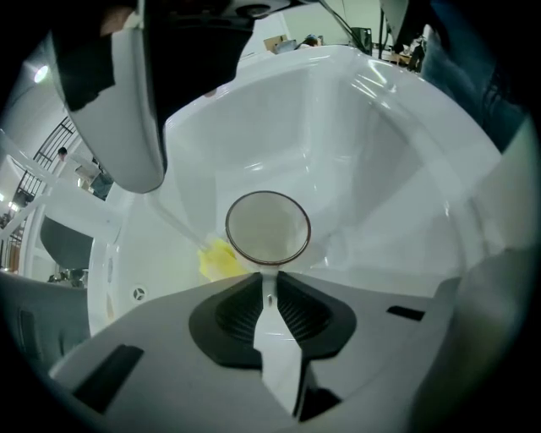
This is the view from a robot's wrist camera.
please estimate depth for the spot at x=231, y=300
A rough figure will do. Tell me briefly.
7 centimetres, roughly.
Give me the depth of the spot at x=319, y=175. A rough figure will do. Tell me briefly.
Around 21 centimetres.
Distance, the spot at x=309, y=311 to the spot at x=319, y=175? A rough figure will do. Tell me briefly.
Around 21 centimetres.
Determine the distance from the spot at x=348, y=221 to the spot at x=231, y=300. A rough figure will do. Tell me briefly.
About 19 centimetres apart.
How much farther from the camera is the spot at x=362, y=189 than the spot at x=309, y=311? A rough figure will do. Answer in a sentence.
The gap is 11 centimetres.
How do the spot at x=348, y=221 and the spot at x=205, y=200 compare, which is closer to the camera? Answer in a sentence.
The spot at x=348, y=221 is in front.
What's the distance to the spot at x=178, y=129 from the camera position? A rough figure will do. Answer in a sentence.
It's roughly 19 centimetres from the lens.
